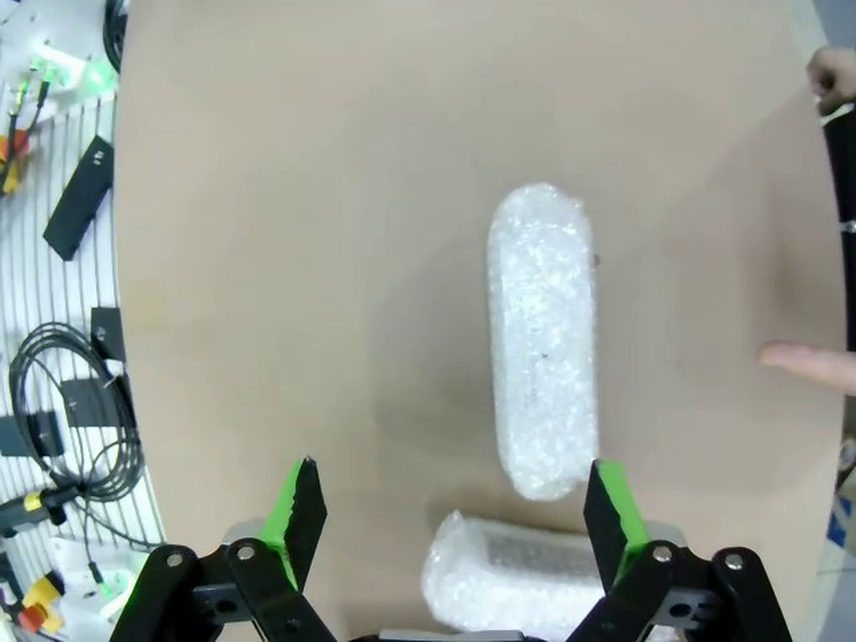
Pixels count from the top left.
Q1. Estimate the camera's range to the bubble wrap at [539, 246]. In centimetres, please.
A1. The depth is 23.6 centimetres.

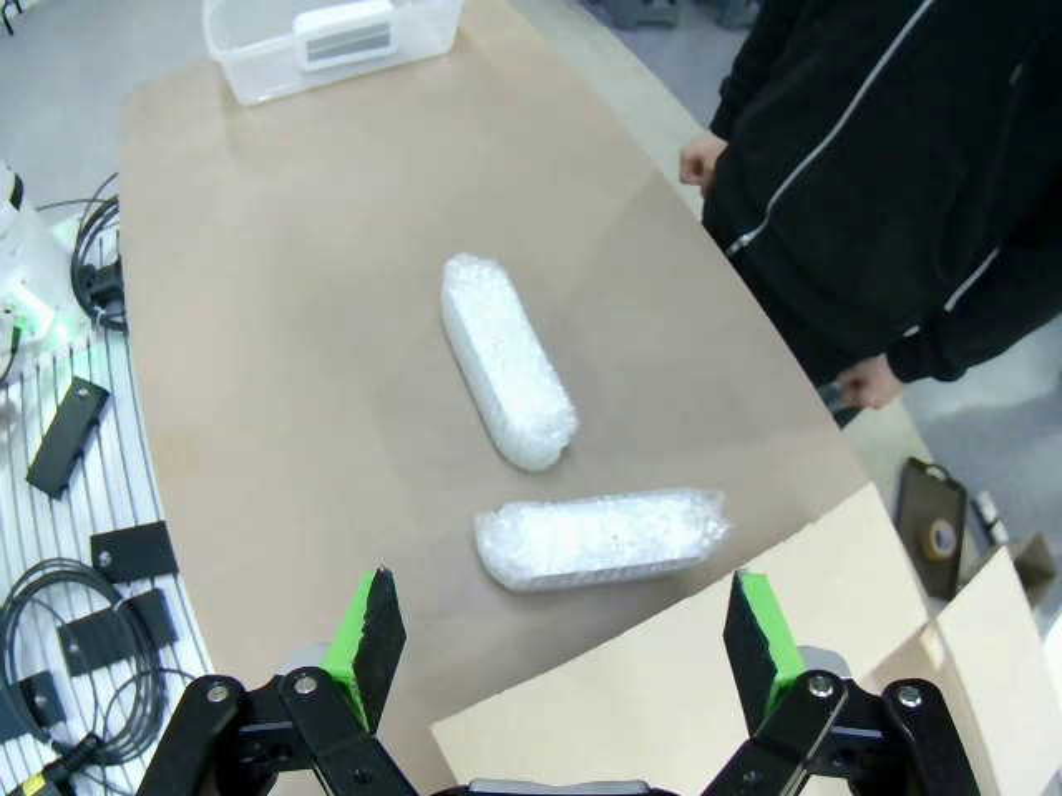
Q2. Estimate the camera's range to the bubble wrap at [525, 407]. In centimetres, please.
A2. The depth is 42.9 centimetres.

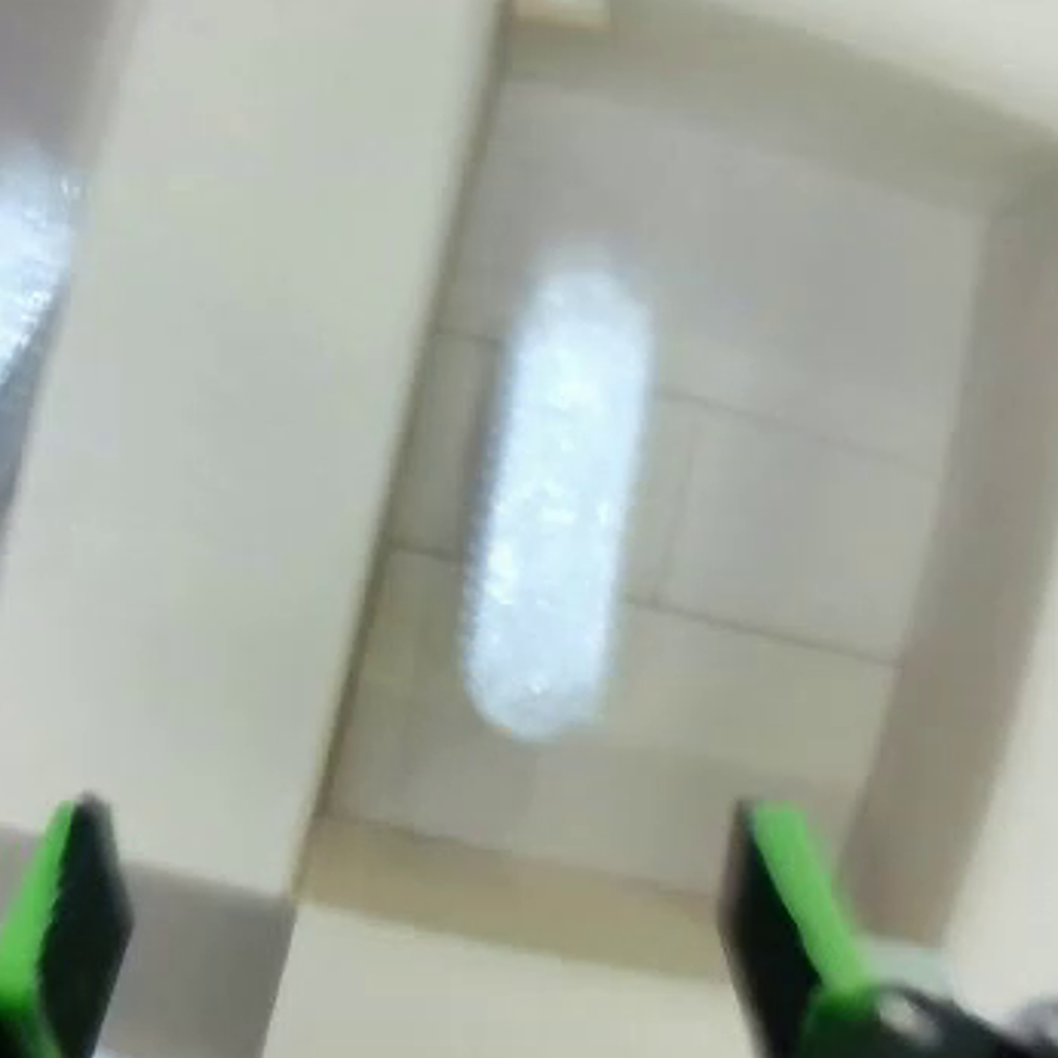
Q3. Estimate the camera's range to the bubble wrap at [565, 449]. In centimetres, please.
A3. The depth is 39.6 centimetres.

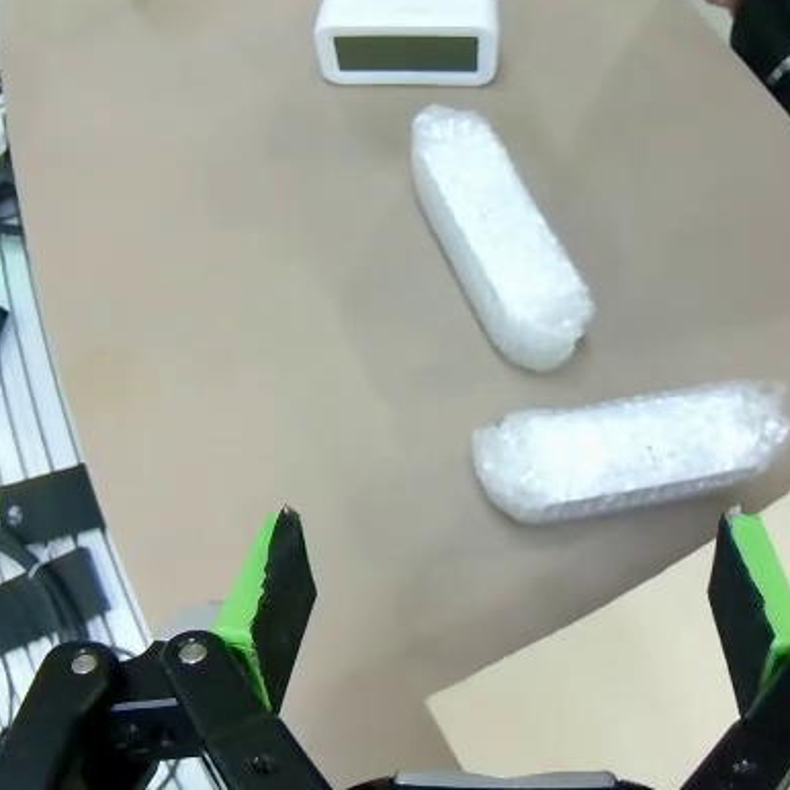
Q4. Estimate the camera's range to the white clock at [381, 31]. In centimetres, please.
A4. The depth is 51.0 centimetres.

